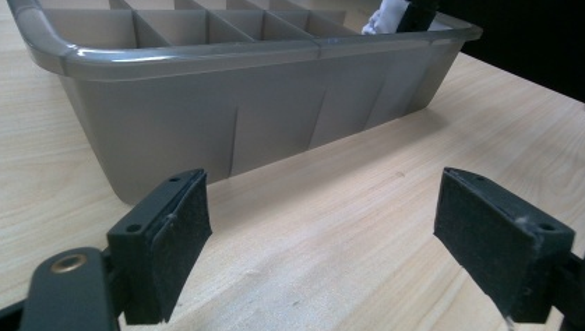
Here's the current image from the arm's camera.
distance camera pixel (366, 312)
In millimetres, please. 132 millimetres
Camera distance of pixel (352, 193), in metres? 0.188 metres
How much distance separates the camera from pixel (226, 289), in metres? 0.128 metres
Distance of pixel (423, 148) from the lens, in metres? 0.244 metres
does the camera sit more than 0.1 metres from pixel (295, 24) yep
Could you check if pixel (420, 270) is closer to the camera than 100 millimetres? nope
